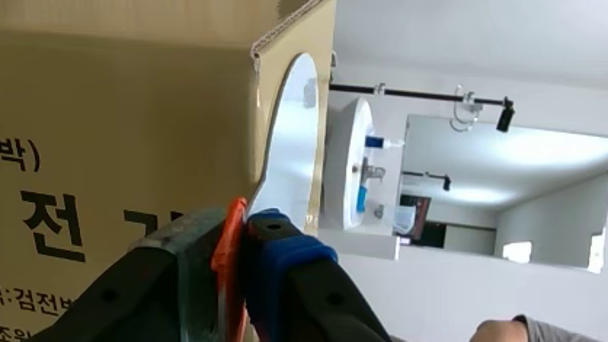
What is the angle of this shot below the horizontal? Around 9°
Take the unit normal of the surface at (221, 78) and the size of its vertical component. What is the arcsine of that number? Around 2°
